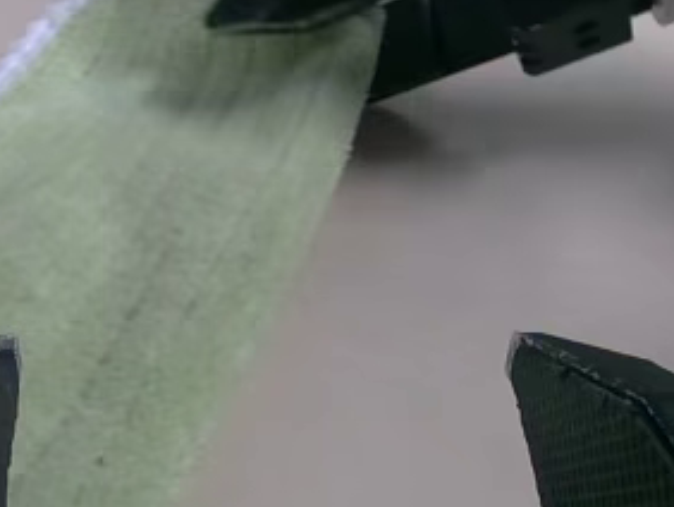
Question: Distance of the point at (63, 168) from the lens in centimetres? Digits only.
Answer: 24.1

Question: Does the camera see the point at (515, 170) from a shorter distance than the point at (531, 405)? Reply YES or NO.
Answer: NO

Question: The point at (15, 254) closer than 10 cm to the lens? Reply YES or NO.
Answer: NO

Question: farther from camera: the point at (543, 477) or the point at (366, 202)?
Answer: point at (366, 202)

Question: Depth to the point at (280, 25), please. [centimetres] Digits only.
Answer: 25.2

Question: Can you estimate how far the point at (366, 202) is from the point at (63, 168) in centimetres? Digits only.
Answer: 8.0

